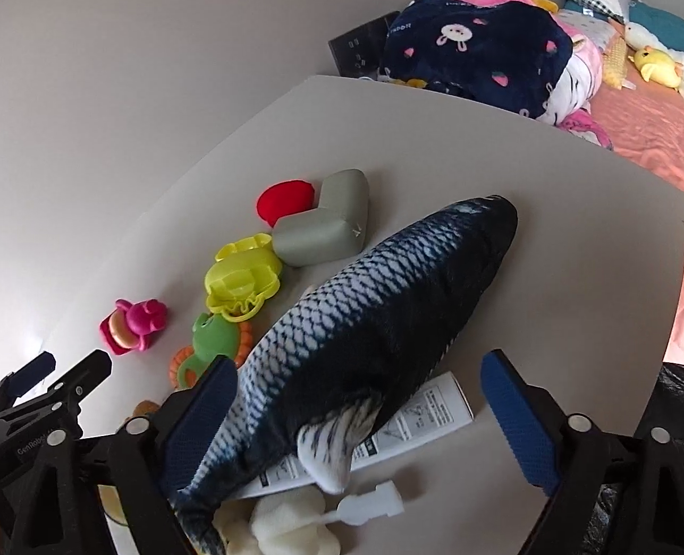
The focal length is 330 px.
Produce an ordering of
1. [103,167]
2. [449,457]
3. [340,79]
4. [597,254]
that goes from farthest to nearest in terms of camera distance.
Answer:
[340,79] > [103,167] > [597,254] > [449,457]

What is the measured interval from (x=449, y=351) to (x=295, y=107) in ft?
1.130

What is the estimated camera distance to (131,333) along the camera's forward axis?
8.47 inches

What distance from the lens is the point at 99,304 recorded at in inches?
11.44

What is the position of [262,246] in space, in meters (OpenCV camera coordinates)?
(-0.054, -0.021, 0.216)

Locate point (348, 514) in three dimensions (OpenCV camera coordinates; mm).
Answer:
(2, 114, 125)

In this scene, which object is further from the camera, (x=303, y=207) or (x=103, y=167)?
(x=103, y=167)

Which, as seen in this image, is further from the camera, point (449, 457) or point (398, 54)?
point (398, 54)

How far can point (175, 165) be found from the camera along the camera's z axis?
0.352 m

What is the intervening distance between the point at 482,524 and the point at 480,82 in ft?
1.468

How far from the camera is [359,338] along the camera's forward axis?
11.1cm

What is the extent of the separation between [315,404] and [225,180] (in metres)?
0.284

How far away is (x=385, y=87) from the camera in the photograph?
0.330 meters

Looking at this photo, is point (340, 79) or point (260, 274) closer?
point (260, 274)

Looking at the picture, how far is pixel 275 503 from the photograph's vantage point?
0.127 meters

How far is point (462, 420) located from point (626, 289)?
13.4cm

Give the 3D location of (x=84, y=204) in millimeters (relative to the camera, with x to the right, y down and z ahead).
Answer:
(-305, -82, 288)

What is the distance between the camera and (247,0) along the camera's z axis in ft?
0.921

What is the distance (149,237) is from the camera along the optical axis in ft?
1.040

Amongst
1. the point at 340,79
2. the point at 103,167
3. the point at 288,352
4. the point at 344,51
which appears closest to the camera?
the point at 288,352

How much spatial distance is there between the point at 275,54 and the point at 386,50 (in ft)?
0.613

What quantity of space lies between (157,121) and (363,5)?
0.361 m

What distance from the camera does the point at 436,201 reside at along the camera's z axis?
220 millimetres
